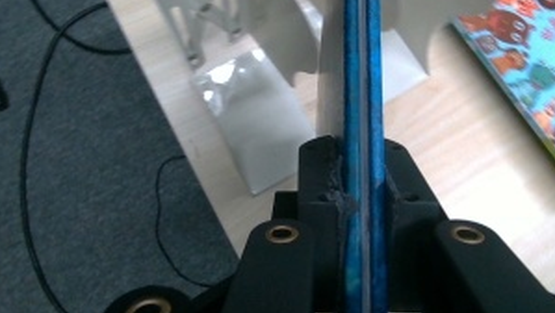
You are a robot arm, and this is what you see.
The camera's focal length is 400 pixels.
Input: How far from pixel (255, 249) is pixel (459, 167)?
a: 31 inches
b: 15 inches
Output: b
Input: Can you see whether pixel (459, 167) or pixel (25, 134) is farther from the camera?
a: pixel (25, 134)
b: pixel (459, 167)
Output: a
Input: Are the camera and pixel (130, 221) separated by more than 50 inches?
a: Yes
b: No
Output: b
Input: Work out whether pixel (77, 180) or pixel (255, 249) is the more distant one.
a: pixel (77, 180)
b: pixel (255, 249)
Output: a
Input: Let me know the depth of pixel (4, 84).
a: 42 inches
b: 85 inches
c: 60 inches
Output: a
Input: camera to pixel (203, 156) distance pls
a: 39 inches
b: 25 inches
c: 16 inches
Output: c
